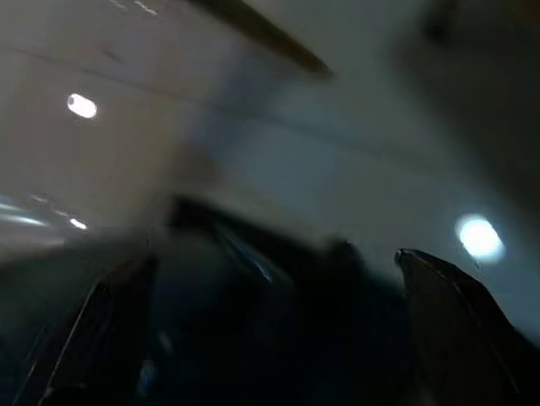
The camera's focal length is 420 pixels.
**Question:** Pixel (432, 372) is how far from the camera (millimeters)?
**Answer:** 93 mm

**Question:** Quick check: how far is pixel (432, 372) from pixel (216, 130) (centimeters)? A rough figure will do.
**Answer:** 78 cm

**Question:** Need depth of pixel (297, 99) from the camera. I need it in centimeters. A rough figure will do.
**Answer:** 82 cm

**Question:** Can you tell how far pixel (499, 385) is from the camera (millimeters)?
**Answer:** 72 mm

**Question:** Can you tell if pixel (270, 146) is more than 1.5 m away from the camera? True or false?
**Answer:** false

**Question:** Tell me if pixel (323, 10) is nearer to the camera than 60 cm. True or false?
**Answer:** false

